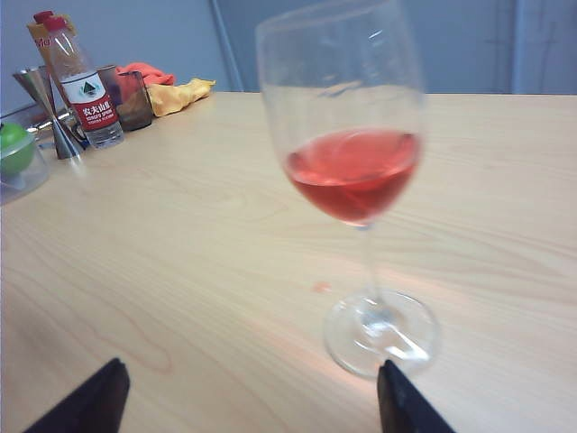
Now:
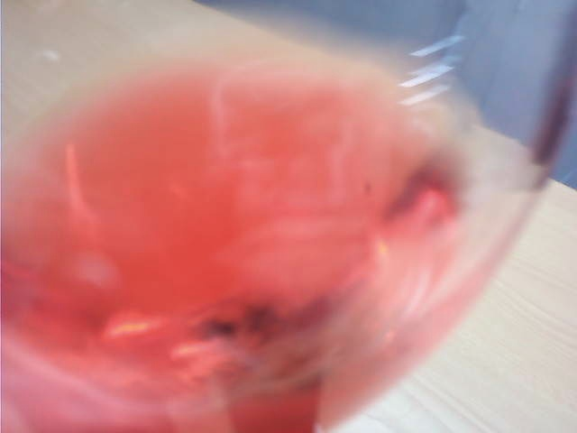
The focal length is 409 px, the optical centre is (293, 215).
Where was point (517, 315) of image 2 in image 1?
[557, 180]
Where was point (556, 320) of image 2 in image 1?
out of view
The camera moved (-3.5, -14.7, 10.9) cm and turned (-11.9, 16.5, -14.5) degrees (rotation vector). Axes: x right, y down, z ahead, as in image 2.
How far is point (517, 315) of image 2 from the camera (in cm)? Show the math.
Match in image 1: (557, 180)
Lens distortion: small
Without the rotation = (557, 180) rotated by (11.9, -16.5, 14.5) degrees = (428, 150)
Parallax in y = 150 - 315 = -165 px
Pixels from centre = 150 - 215 = -65 px
Depth = (focal length * move down - pixels from centre * move ahead) / parallax = (409 * (-14.7) - (-65) * 10.9) / (-165) = (-6012.3 - (-708.5)) / (-165) = -5303.8 / (-165) = 32.1 cm
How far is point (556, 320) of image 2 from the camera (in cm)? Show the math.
Match in image 1: out of view, so can't triangulate
Depth: about 32.4 cm
